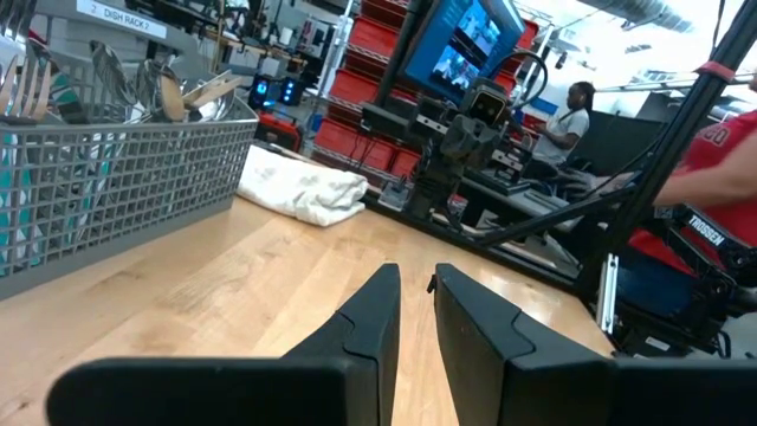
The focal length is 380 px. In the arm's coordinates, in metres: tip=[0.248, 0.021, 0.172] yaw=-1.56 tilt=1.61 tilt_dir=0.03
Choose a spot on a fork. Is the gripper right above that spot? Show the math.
Fork: pixel (25, 114)
Where the gripper would land: below the image
Error right in the image: about -0.227 m
Error up in the image: about 0.140 m
Image right, in the arm's axes = (cos(yaw), sin(yaw)) = (cos(-1.56), sin(-1.56)) = (0.011, -1.000)
Image up, in the arm's axes = (-sin(yaw), cos(yaw)) = (1.000, 0.011)
Move = error right * image right + error up * image up = -0.227 * (0.011, -1.000) + 0.140 * (1.000, 0.011) = (0.138, 0.229) m
New position = tip + move = (0.248, 0.021) + (0.138, 0.229) = (0.386, 0.250) m
Distance to move = sqrt(0.138^2 + 0.229^2) = 0.267 m
Lined up (within 0.02 m)? 0.267 >= 0.02, so no
